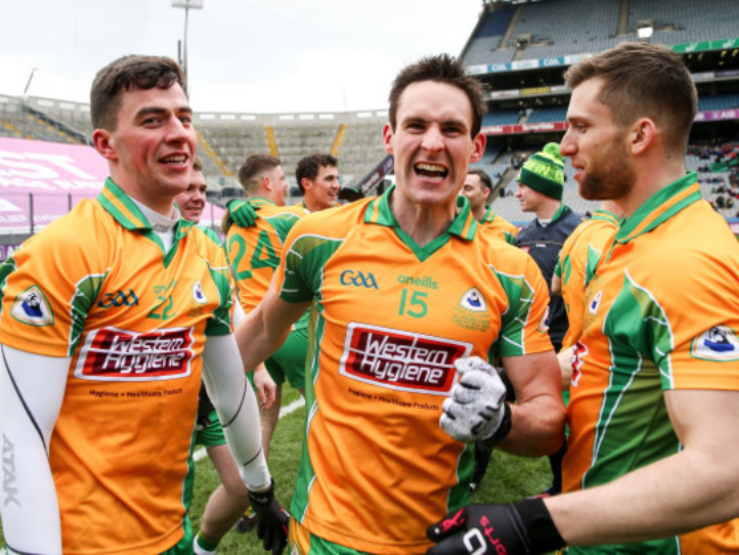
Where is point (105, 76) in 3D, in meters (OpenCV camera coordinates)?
(-0.91, -0.70, 2.03)

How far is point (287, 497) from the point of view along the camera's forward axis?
4.11m

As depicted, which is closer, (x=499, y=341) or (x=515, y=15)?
(x=499, y=341)

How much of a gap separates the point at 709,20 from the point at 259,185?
141ft

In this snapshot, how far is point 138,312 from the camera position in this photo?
1.90 meters

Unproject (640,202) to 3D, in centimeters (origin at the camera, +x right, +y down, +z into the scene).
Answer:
(86, -24, 181)

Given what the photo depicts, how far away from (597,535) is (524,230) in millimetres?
3952

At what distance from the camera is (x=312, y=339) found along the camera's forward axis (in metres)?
2.19

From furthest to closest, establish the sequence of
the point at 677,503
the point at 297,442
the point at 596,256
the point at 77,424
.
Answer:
the point at 297,442, the point at 596,256, the point at 77,424, the point at 677,503

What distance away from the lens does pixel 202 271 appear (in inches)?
86.7

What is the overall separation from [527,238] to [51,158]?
90.5 feet

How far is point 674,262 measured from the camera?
1.46 m

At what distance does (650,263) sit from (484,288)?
0.55 metres

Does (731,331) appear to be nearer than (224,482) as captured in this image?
Yes

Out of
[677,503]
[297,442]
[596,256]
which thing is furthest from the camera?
[297,442]

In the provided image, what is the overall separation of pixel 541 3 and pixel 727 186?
2171cm

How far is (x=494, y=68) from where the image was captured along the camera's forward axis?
40153 mm

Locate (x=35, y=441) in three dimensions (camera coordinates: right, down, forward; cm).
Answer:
(-96, 47, 169)

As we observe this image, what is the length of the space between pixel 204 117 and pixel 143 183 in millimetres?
45449

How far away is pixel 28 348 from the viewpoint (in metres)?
1.67

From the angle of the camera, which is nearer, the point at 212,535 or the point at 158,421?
the point at 158,421

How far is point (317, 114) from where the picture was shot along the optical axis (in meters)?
45.0

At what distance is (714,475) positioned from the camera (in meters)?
1.23
